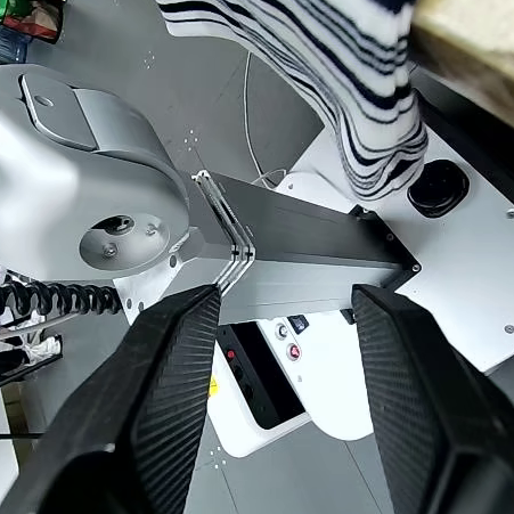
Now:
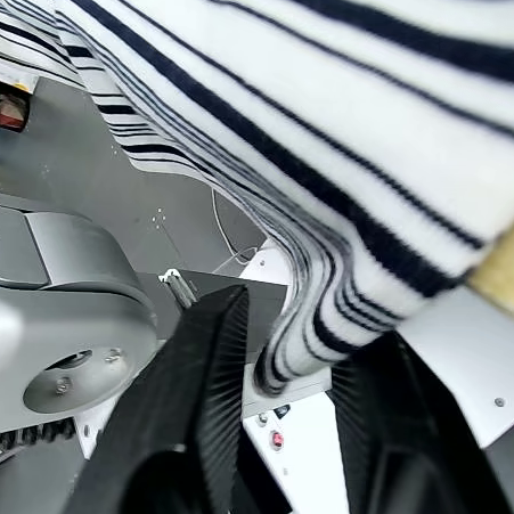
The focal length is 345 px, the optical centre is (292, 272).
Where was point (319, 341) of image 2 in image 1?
moved
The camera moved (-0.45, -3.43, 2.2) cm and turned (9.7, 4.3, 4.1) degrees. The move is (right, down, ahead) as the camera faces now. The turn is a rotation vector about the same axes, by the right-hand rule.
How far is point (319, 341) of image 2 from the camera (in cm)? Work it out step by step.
Same point in image 1: it moved, so can't triangulate
Depth by eye ≈ 7.0 cm
